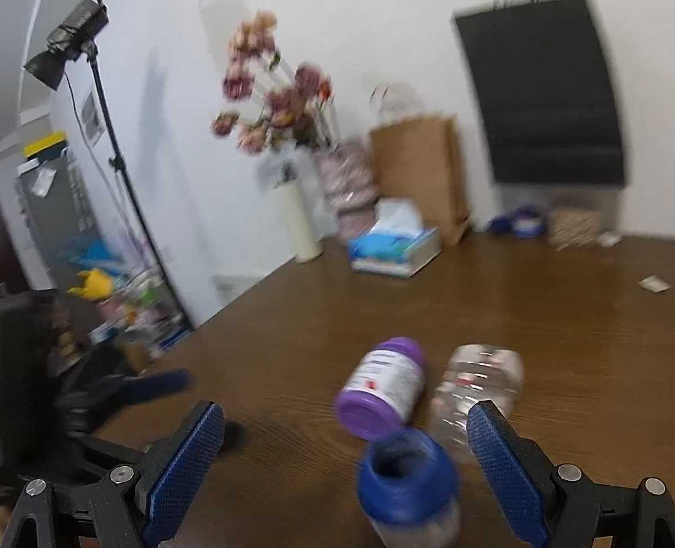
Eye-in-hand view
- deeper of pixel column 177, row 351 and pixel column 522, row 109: Pixel column 177, row 351
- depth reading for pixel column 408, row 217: 60.0 cm
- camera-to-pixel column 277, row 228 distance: 111.4 cm
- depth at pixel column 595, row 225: 48.2 cm
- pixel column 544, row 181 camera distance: 47.9 cm
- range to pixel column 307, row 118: 67.3 cm
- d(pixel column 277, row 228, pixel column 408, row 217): 60.9 cm
